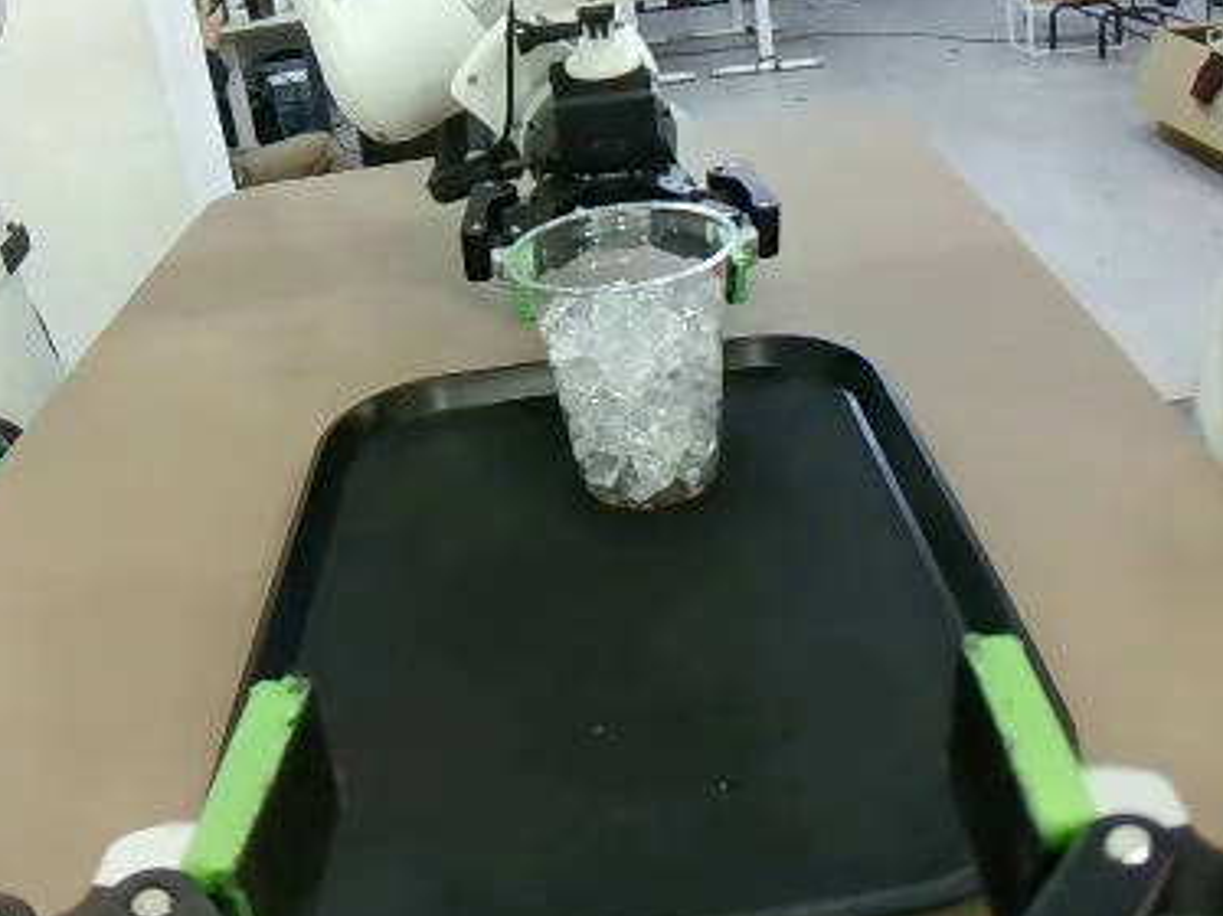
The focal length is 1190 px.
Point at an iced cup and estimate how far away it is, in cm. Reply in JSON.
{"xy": [636, 341], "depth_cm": 45.1}
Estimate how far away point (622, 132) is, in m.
0.596
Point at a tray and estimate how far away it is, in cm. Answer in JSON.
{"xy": [629, 734], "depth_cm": 37.0}
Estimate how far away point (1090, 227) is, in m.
2.936
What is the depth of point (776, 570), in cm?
43.1
